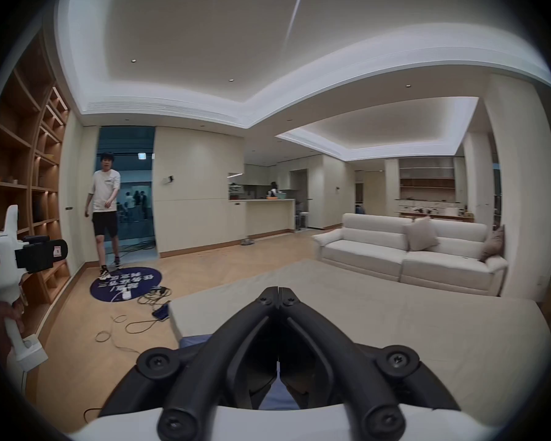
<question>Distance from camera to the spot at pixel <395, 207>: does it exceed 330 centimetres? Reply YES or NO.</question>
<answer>YES</answer>
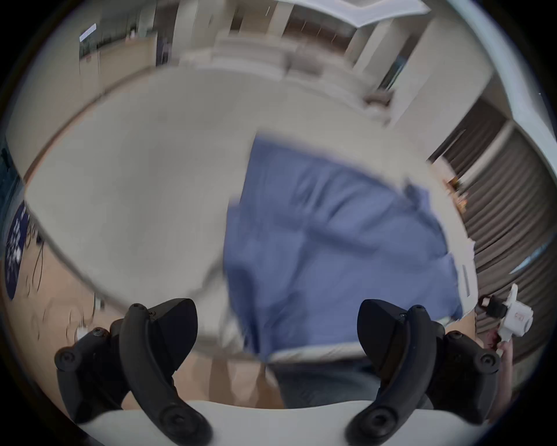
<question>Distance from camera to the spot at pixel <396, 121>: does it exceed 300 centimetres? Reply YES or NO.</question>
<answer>NO</answer>
